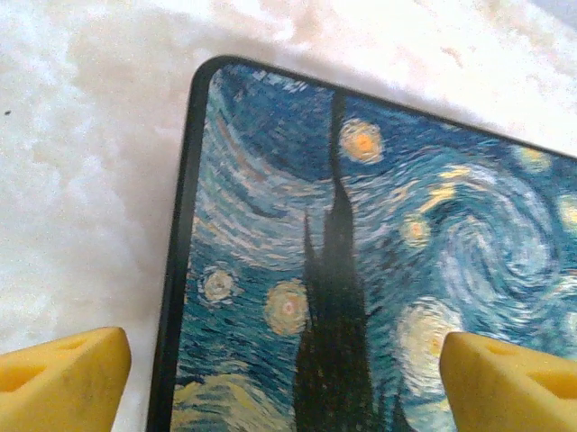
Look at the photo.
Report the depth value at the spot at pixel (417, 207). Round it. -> Estimated at 13 cm.
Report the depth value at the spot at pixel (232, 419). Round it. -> Estimated at 9 cm.
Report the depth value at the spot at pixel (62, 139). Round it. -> Estimated at 17 cm.
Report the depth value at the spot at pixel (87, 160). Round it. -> Estimated at 17 cm.
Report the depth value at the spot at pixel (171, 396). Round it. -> Estimated at 9 cm.
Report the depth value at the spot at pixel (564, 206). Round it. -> Estimated at 16 cm.
